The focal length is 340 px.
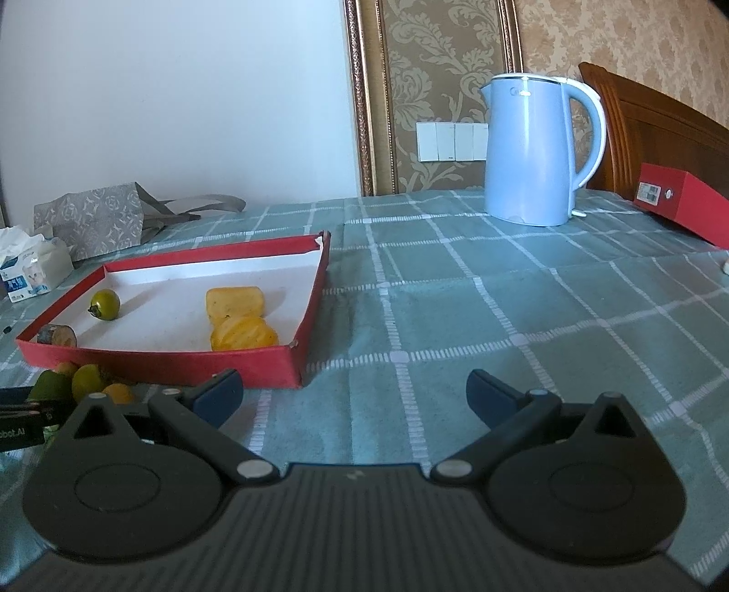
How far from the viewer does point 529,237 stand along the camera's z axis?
0.416m

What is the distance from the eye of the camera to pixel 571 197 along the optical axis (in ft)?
1.456

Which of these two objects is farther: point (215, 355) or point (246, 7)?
point (246, 7)

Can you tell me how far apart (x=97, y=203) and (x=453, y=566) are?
2.286 feet

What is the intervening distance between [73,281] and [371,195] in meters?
0.630

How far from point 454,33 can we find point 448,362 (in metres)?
0.743

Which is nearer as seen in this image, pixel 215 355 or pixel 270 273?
pixel 215 355

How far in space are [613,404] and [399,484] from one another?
0.203 ft

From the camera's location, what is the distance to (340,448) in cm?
16.7

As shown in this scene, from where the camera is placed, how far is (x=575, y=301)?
26.7cm

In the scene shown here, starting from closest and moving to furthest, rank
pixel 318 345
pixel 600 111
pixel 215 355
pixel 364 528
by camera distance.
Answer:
1. pixel 364 528
2. pixel 215 355
3. pixel 318 345
4. pixel 600 111

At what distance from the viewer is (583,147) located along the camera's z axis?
725 mm

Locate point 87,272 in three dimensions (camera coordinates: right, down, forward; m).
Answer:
(-0.465, -0.029, 0.459)

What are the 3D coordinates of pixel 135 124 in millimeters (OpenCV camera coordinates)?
(-584, -440, 690)

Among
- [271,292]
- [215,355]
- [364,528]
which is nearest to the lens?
[364,528]

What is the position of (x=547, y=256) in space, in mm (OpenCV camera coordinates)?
(231, -39, 359)

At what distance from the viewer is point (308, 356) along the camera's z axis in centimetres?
24.0

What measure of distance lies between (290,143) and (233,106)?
176mm

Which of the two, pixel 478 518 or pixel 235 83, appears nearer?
pixel 478 518

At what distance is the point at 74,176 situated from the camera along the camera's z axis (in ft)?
2.353

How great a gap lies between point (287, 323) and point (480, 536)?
0.815 ft

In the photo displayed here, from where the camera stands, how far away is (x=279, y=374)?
0.665ft

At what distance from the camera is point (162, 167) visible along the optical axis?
75.3cm
